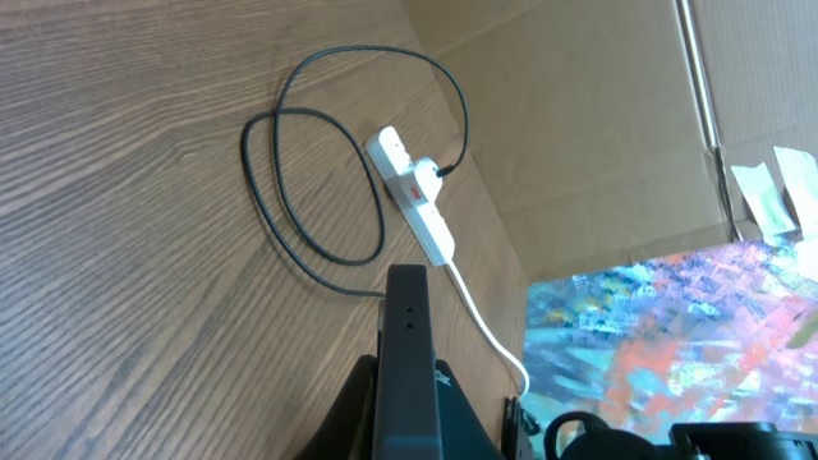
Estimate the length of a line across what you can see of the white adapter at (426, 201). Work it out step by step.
Physical size ≈ 20.1 cm
Edge pixels: (384, 128), (453, 248)
Size in pixels = sqrt((453 - 384)^2 + (248 - 128)^2) = 138 px
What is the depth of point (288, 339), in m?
0.339
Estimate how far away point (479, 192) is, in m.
0.893
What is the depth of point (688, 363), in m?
1.020
